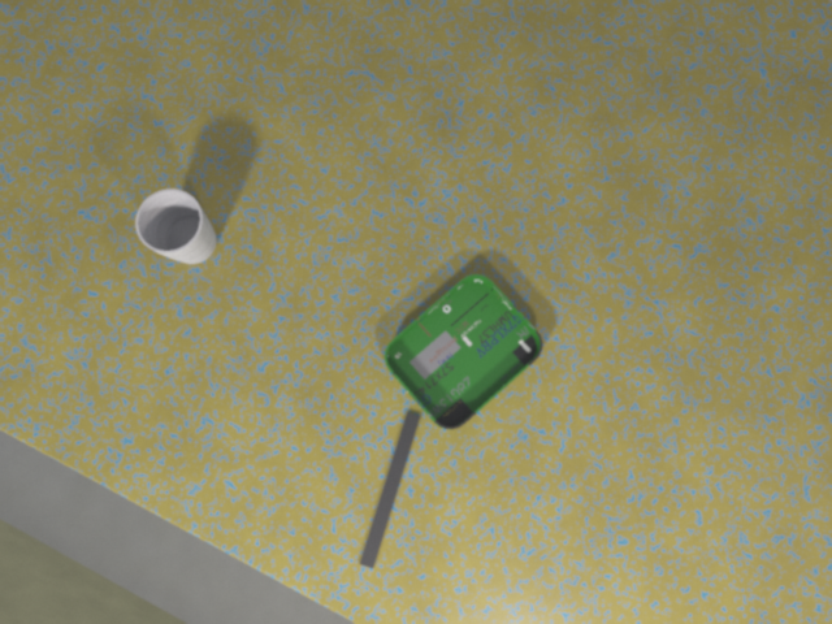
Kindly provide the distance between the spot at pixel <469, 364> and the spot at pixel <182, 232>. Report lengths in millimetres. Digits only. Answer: 276
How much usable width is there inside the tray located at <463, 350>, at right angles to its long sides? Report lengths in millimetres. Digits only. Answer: 88
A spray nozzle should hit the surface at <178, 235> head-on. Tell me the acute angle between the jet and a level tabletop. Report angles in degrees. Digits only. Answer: 90
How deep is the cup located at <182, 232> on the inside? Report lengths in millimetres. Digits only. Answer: 52
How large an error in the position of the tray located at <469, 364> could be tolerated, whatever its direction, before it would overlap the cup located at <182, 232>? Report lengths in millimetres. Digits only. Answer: 174
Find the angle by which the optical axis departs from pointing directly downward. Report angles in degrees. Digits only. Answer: 10
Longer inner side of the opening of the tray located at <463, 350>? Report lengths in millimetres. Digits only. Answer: 111
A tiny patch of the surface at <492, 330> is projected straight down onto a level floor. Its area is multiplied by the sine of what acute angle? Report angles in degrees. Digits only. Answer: 90
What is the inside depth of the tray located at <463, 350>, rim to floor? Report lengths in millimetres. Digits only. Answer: 18
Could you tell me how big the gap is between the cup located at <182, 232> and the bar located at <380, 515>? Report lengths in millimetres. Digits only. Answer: 219
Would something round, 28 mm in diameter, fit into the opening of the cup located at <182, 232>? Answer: yes
